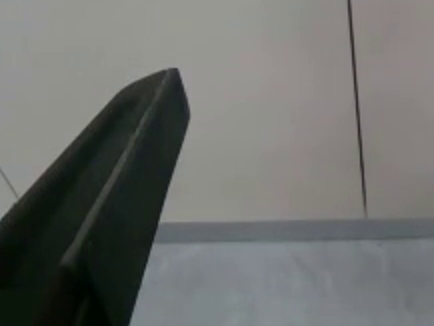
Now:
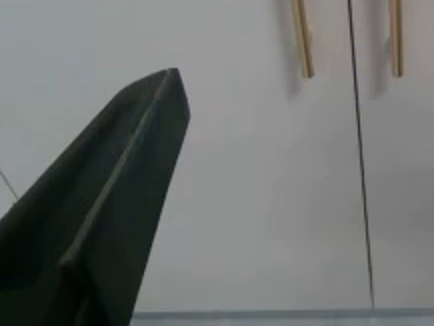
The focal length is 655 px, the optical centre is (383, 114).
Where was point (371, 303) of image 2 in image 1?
[363, 212]
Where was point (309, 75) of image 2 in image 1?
out of view
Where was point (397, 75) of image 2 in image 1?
out of view
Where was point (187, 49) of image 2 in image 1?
out of view
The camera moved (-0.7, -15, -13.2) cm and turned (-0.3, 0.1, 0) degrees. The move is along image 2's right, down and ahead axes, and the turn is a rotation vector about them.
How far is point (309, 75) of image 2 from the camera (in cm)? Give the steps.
Same point in image 1: out of view, so can't triangulate
Depth by eye ≈ 57.2 cm
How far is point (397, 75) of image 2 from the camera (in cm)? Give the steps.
Same point in image 1: out of view, so can't triangulate
Depth by eye ≈ 57.9 cm
